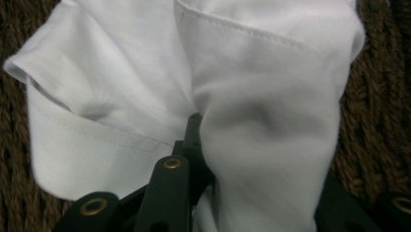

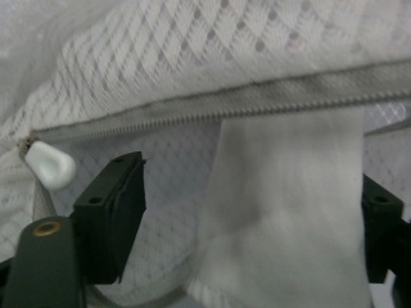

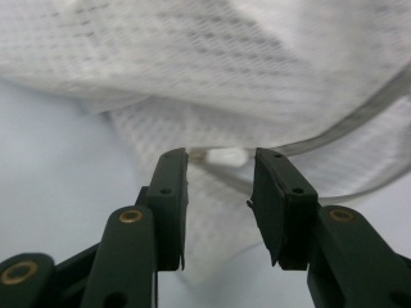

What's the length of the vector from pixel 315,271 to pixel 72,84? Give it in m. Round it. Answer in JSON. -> {"answer_m": 0.14}
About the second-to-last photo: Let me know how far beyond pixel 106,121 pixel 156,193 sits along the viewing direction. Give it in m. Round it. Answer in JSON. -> {"answer_m": 0.05}
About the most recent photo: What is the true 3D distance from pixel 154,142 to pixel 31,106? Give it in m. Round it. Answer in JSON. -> {"answer_m": 0.07}
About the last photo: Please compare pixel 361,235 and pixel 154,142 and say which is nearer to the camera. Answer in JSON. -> {"answer": "pixel 361,235"}
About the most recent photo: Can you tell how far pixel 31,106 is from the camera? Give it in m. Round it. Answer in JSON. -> {"answer_m": 0.15}
